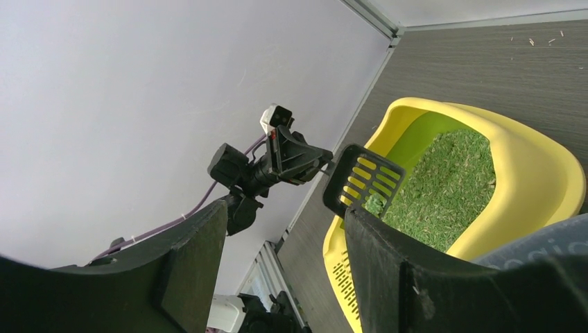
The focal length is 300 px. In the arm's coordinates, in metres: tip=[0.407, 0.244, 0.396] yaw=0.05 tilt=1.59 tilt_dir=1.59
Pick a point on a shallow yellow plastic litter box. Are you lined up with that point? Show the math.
Shallow yellow plastic litter box: pixel (539, 191)
Where the gripper would land if it went straight down: (569, 329)
Error right in the image ≈ 0.066 m (as if seen from straight overhead; perspective puts the point's pixel left of the landing spot)
Error up in the image ≈ 0.091 m
Image right, in the arm's axes = (cos(yaw), sin(yaw)) = (cos(0.05), sin(0.05)) = (0.999, 0.050)
Image up, in the arm's axes = (-sin(yaw), cos(yaw)) = (-0.050, 0.999)
Move = error right × image right + error up × image up = 0.066 × (0.999, 0.050) + 0.091 × (-0.050, 0.999) = (0.061, 0.094) m
Goal = tip + move = (0.407, 0.244) + (0.061, 0.094) = (0.468, 0.338) m
Distance to move = √(0.061² + 0.094²) = 0.112 m
Lined up (within 0.02 m)? 0.112 ≥ 0.02, so no
